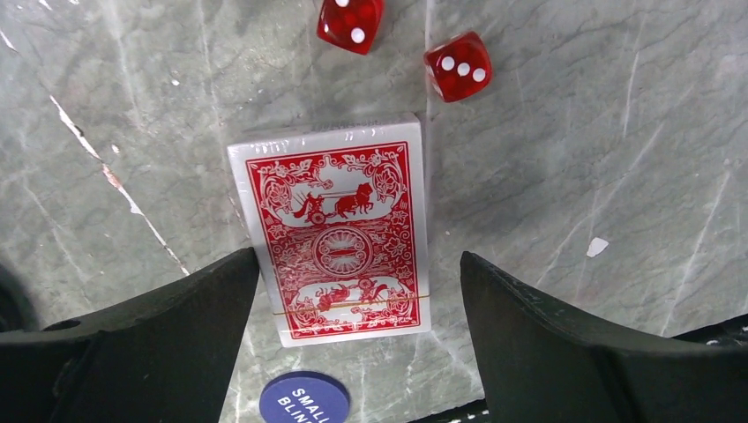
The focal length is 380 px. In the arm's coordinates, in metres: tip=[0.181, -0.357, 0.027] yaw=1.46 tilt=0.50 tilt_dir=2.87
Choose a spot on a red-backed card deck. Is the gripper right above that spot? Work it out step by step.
Red-backed card deck: pixel (328, 178)
Where the gripper would land: (357, 258)
Error right in the image ≈ -0.010 m
Error up in the image ≈ 0.034 m
Image right, in the arm's axes = (cos(yaw), sin(yaw)) = (cos(1.46), sin(1.46)) = (0.111, 0.994)
Image up, in the arm's axes = (-sin(yaw), cos(yaw)) = (-0.994, 0.111)
Move = error right × image right + error up × image up = -0.010 × (0.111, 0.994) + 0.034 × (-0.994, 0.111) = (-0.035, -0.006) m
Goal = tip + move = (0.181, -0.357) + (-0.035, -0.006) = (0.146, -0.363) m
Distance to move = √((-0.035)² + (-0.006)²) = 0.036 m
Lined up (within 0.02 m)? 0.036 ≥ 0.02, so no
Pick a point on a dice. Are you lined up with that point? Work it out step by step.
Dice: pixel (458, 61)
Where the gripper would land: (357, 258)
Error right in the image ≈ 0.032 m
Error up in the image ≈ 0.072 m
Image right, in the arm's axes = (cos(yaw), sin(yaw)) = (cos(1.46), sin(1.46)) = (0.111, 0.994)
Image up, in the arm's axes = (-sin(yaw), cos(yaw)) = (-0.994, 0.111)
Move = error right × image right + error up × image up = 0.032 × (0.111, 0.994) + 0.072 × (-0.994, 0.111) = (-0.068, 0.040) m
Goal = tip + move = (0.181, -0.357) + (-0.068, 0.040) = (0.113, -0.317) m
Distance to move = √((-0.068)² + 0.040²) = 0.079 m
Lined up (within 0.02 m)? 0.079 ≥ 0.02, so no
